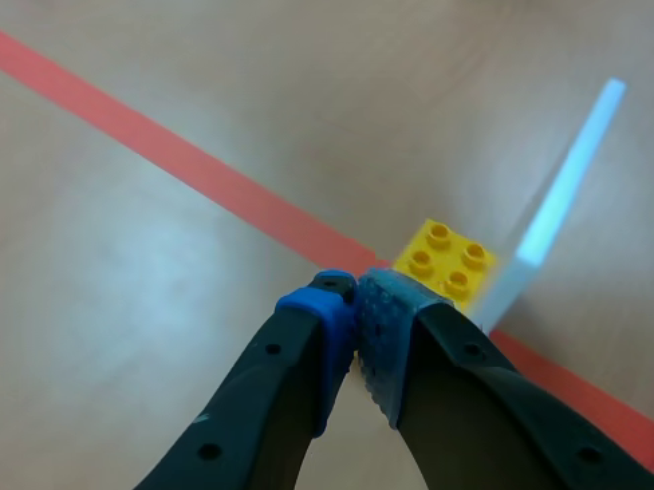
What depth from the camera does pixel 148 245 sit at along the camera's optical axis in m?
0.22

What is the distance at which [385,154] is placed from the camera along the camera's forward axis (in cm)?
26.7

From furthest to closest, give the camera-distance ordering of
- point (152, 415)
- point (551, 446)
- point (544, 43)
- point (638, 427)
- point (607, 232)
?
point (544, 43) → point (607, 232) → point (638, 427) → point (152, 415) → point (551, 446)

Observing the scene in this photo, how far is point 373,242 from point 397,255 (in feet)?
0.04

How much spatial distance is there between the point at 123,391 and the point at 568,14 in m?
0.36

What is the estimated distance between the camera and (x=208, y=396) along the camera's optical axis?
0.19 metres

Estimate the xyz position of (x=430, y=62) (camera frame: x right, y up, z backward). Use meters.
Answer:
(0.061, 0.107, -0.314)

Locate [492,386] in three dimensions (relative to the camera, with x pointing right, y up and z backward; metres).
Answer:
(0.025, -0.022, -0.080)

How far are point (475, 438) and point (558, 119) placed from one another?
264mm

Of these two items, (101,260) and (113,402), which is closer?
(113,402)

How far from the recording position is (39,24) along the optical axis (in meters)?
0.28

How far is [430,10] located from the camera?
0.34 metres

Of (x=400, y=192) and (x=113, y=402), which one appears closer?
(x=113, y=402)

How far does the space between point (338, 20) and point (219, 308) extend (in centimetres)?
20.4

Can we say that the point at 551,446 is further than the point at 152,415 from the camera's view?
No

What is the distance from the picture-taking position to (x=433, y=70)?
310mm

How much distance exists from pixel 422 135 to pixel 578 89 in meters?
0.11

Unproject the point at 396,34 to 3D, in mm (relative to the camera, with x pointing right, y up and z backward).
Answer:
(41, 127, -324)

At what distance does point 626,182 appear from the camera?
0.28 m

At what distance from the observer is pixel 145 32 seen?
0.29 meters

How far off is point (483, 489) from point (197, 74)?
0.835 ft

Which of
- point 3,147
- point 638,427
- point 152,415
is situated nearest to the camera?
point 152,415

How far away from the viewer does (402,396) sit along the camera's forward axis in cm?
10.8
